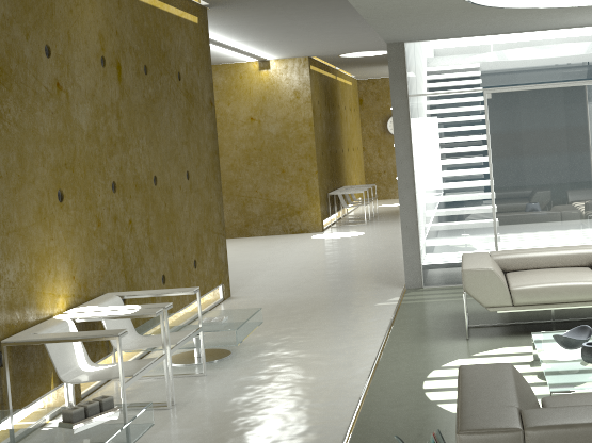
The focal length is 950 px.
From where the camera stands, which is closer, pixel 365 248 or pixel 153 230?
pixel 153 230

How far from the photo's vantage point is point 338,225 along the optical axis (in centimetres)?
1895

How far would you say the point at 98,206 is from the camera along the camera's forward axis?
736cm

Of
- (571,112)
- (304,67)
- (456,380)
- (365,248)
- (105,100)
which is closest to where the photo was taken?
(456,380)

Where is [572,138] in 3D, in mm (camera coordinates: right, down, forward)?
(2950, -879, 9875)

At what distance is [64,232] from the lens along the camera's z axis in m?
6.74

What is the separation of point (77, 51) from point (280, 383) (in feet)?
9.38

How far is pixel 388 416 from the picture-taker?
226 inches

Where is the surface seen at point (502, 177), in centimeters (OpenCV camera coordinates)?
(223, -47, 1005)

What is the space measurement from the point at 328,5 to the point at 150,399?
602 cm

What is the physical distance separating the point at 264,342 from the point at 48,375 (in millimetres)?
2298

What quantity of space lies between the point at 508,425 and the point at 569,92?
7.02m

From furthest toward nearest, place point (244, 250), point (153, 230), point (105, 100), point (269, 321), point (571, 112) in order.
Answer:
1. point (244, 250)
2. point (571, 112)
3. point (269, 321)
4. point (153, 230)
5. point (105, 100)

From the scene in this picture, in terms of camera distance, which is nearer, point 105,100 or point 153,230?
point 105,100

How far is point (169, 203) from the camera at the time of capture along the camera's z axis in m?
9.02

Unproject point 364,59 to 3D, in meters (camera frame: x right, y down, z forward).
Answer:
(1.38, -3.30, 18.99)

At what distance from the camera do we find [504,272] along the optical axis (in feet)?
27.0

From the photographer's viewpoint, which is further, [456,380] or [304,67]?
[304,67]

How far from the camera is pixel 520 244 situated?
1009 cm

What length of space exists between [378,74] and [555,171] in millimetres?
14157

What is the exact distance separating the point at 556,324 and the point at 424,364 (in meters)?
1.56

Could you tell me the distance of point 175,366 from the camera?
7.66 m

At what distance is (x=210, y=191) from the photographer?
34.2ft
